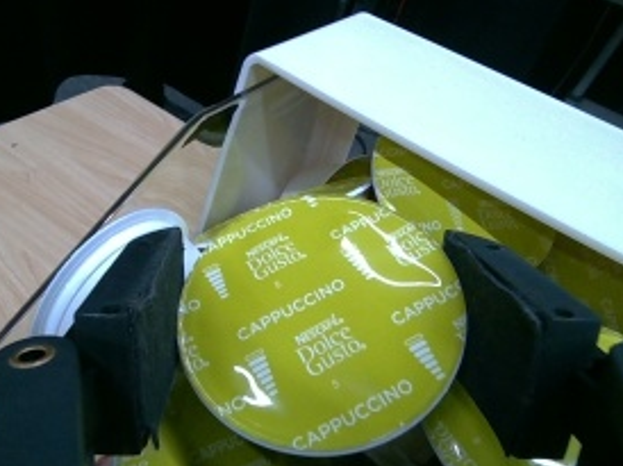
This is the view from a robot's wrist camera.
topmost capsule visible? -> Yes.
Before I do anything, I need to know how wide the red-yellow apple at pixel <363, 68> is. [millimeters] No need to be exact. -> I can't spot any red-yellow apple.
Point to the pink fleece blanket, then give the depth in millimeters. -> This image doesn't seem to have a pink fleece blanket in it.
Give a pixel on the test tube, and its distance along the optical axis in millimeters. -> I can't spot any test tube.
